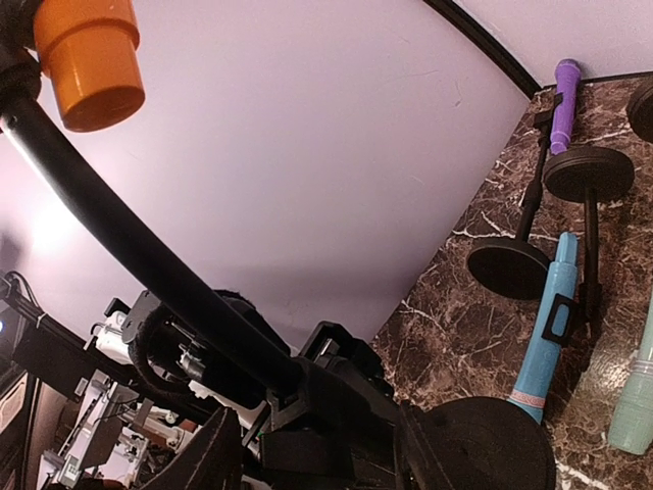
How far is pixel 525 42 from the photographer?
0.499m

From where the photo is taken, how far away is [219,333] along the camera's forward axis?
9.2 cm

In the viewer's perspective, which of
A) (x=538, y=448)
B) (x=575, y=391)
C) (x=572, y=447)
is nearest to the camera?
(x=538, y=448)

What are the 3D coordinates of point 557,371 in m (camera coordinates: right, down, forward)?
(0.246, 0.128, 0.284)

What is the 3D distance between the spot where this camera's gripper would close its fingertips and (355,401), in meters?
0.022

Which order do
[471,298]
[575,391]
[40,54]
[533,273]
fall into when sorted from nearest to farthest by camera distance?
1. [40,54]
2. [575,391]
3. [533,273]
4. [471,298]

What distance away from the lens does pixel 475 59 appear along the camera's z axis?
593 millimetres

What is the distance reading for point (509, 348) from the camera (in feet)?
1.185

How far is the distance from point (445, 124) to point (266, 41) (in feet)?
1.211

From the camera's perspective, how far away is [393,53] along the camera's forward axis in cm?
57.7

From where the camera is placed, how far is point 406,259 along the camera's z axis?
67.2 centimetres

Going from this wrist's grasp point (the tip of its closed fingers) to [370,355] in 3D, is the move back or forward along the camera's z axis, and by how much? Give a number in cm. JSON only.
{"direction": "forward", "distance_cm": 12.1}

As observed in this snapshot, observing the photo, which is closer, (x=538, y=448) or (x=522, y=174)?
(x=538, y=448)

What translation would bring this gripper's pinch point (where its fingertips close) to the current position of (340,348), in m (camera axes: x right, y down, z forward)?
(0.013, 0.009, 0.107)

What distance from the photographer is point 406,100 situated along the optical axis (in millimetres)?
602

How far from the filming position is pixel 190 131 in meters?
0.571

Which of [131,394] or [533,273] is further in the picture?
[131,394]

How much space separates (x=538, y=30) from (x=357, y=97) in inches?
14.25

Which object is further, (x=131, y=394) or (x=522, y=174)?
(x=131, y=394)

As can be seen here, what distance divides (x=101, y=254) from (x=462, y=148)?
748 mm

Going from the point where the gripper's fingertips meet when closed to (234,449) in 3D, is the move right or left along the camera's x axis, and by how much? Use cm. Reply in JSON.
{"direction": "left", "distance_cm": 2.4}

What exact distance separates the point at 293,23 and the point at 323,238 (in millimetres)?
404

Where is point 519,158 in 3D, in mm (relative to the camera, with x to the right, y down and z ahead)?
(353, -152, 527)

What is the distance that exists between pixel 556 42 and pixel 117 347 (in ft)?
2.690

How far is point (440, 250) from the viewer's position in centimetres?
61.5

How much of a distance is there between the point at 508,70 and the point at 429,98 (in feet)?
0.665

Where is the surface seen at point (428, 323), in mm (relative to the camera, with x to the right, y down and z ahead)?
(177, 124, 533)
